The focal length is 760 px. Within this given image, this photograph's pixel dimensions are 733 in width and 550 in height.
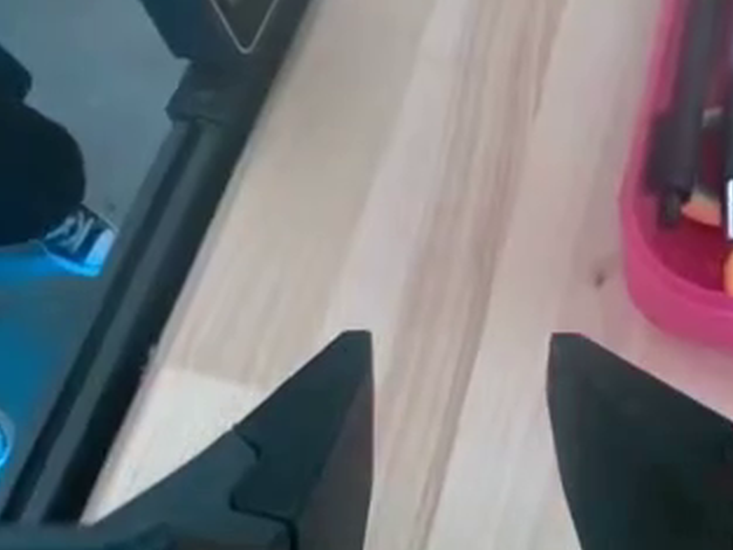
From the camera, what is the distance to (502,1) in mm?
278

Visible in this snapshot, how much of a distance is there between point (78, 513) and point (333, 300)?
94mm

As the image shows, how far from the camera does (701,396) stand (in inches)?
7.84

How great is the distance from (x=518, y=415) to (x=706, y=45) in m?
0.125

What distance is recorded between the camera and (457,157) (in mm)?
251

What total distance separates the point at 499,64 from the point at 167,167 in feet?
0.398

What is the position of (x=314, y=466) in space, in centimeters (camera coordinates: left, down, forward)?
(0.4, 1.7, 6.8)

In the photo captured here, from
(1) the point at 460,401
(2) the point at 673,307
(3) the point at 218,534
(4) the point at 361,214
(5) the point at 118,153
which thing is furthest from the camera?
(5) the point at 118,153

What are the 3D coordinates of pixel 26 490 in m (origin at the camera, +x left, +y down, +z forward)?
(0.098, 0.062, 0.226)

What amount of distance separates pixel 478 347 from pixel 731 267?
0.073m

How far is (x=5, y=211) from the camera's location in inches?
29.00

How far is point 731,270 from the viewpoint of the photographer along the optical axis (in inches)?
8.01

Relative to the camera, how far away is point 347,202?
25.1 cm

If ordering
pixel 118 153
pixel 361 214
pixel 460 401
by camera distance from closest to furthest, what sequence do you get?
1. pixel 460 401
2. pixel 361 214
3. pixel 118 153

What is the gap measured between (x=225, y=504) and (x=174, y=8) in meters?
0.219

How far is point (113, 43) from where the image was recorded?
1.506 meters

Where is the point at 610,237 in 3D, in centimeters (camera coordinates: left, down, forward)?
(-7.4, -1.1, 22.6)

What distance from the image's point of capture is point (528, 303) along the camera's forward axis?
0.222m

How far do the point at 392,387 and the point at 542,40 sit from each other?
13.6 centimetres

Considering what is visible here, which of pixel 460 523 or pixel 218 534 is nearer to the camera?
pixel 218 534

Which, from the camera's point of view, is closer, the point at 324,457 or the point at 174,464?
the point at 324,457

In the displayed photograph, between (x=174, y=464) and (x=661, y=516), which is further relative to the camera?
(x=174, y=464)

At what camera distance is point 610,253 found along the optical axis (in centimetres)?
22.4
